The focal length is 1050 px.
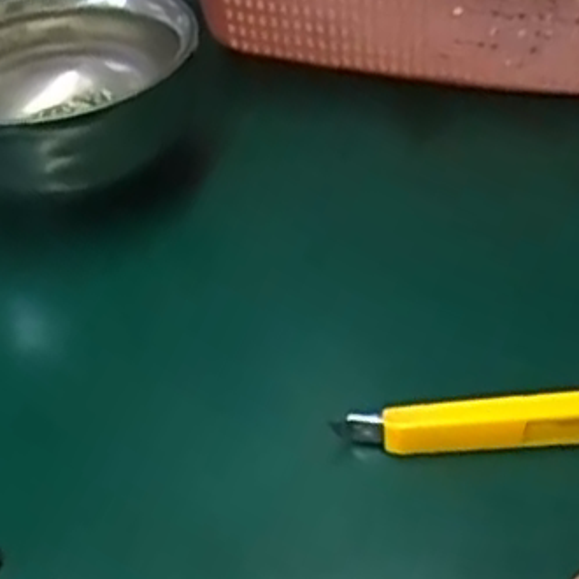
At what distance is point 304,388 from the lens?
67.1 cm

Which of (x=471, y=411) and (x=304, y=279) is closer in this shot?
(x=471, y=411)

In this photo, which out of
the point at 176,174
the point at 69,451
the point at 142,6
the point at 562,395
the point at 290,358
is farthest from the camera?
the point at 69,451

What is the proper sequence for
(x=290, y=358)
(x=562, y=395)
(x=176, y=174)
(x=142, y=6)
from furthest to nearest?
(x=290, y=358), (x=176, y=174), (x=142, y=6), (x=562, y=395)

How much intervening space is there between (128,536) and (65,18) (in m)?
0.40

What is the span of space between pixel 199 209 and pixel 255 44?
0.361ft

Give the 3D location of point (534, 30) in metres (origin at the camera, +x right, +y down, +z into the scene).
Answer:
(0.112, -0.119, 0.475)

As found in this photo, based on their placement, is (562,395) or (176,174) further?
(176,174)

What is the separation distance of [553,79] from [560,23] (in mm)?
34

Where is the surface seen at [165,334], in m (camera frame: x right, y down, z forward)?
(-0.079, 0.029, 0.673)

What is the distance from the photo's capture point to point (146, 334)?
2.227 ft

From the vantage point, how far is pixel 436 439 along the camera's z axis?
0.34 metres

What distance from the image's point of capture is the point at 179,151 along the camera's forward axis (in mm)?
561

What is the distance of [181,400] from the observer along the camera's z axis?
2.297ft

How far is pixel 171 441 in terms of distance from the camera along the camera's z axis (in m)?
0.72

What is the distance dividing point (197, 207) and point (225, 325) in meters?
0.09

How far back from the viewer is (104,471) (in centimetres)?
74.0

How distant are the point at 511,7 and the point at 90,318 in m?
0.35

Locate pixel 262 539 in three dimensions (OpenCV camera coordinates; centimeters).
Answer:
(-1.9, 17.6, 74.2)

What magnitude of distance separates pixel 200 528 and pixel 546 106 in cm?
39.8

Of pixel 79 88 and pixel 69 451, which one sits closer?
pixel 79 88

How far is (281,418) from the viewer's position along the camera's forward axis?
69.1cm

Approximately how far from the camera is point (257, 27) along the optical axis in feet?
1.70
